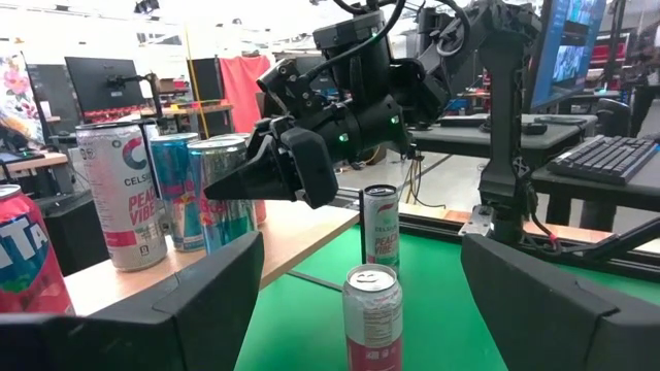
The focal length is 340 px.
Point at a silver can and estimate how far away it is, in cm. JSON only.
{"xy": [110, 142], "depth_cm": 32.1}
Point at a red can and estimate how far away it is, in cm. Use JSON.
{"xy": [33, 288], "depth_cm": 24.0}
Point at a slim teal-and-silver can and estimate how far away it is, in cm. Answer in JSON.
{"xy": [219, 155], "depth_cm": 30.9}
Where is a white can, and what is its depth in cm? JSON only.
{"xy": [382, 199], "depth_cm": 52.0}
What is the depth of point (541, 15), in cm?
76.3
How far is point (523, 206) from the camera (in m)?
0.607
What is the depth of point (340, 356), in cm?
41.8
